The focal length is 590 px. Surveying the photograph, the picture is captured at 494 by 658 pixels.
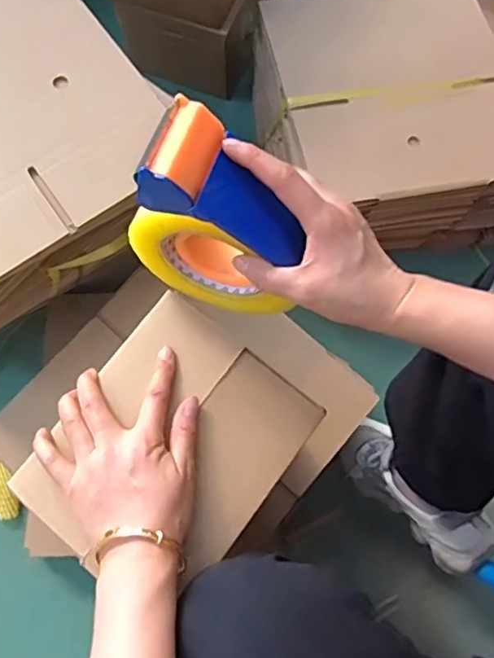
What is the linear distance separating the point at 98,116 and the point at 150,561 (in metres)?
0.42

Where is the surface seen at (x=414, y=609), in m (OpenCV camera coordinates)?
(0.206, 0.347, 0.790)

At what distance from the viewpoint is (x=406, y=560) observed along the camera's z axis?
0.80m

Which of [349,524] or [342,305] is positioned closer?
[342,305]

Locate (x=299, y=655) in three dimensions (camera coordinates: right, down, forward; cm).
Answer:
(2.8, 18.4, 35.6)

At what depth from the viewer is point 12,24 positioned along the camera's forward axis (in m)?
0.59

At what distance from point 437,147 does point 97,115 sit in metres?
0.45

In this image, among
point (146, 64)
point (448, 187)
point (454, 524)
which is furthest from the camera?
point (146, 64)

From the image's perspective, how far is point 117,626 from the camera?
0.36 metres

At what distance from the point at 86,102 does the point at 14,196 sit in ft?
0.41

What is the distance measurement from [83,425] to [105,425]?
0.66 inches

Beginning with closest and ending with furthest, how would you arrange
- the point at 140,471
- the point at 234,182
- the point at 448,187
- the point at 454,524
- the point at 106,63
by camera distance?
the point at 234,182 < the point at 140,471 < the point at 106,63 < the point at 454,524 < the point at 448,187

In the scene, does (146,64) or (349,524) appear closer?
(349,524)

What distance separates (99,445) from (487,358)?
25.9 cm

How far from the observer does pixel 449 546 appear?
27.78 inches

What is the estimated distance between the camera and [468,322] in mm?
367

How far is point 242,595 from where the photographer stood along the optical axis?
0.36 metres

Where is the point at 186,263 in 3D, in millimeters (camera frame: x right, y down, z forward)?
(-46, -50, 442)

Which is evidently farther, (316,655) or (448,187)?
(448,187)

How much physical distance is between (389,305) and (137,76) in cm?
39.0

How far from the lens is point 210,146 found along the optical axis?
34.2 centimetres

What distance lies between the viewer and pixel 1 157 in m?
0.55

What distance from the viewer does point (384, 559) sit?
2.636 feet
